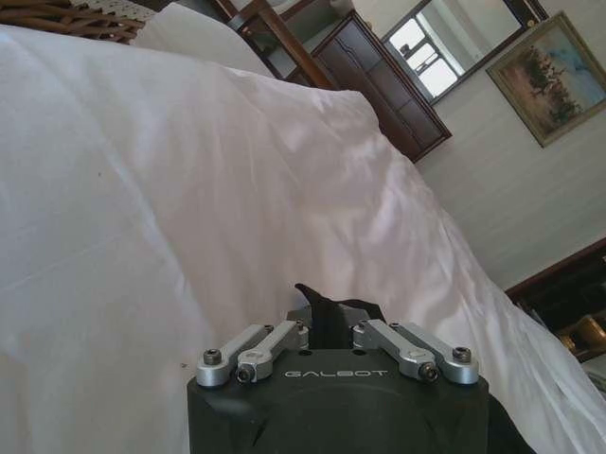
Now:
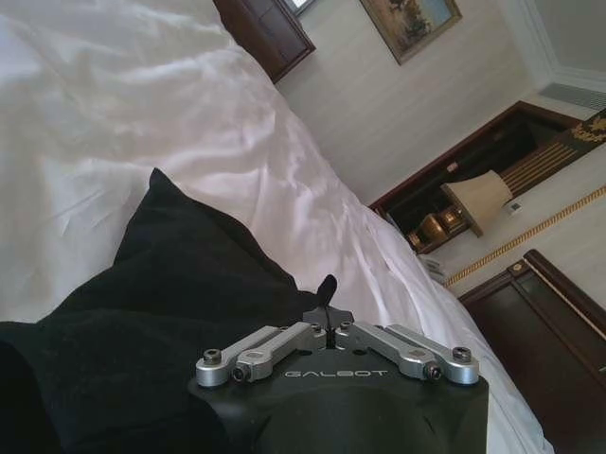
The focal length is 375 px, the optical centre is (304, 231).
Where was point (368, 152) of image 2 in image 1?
[503, 236]
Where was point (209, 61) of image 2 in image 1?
[396, 183]
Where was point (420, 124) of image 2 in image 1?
[567, 208]
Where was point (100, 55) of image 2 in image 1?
[358, 221]
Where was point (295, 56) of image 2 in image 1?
[431, 143]
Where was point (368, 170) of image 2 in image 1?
[502, 255]
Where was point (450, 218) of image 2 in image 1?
out of view
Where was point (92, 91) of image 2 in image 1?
[365, 264]
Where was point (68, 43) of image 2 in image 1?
[345, 219]
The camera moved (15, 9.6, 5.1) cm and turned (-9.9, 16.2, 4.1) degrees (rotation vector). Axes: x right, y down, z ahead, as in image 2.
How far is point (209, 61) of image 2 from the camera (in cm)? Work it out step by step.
Same point in image 1: (396, 183)
Lens distortion: small
Without the rotation = (396, 183) rotated by (9.9, -16.2, -4.1) degrees = (283, 114)
Disparity in x = 283 − 209 = 74 px
Pixels from centre = 283 − 304 = -21 px
Depth = (focal length × move right − pixels from centre × move ahead) ÷ disparity = (375 × 15 − (-21) × 5.1) ÷ 74 = (5625 − (-107.1)) ÷ 74 = 5732.1 ÷ 74 = 77.5 cm
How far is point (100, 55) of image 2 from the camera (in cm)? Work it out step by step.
Same point in image 1: (358, 221)
Lens distortion: small
Without the rotation = (358, 221) rotated by (9.9, -16.2, -4.1) degrees = (248, 155)
Disparity in x = 248 − 100 = 148 px
Pixels from centre = 248 − 304 = -56 px
Depth = (focal length × move right − pixels from centre × move ahead) ÷ disparity = (375 × 15 − (-56) × 5.1) ÷ 148 = (5625 − (-285.6)) ÷ 148 = 5910.6 ÷ 148 = 39.9 cm
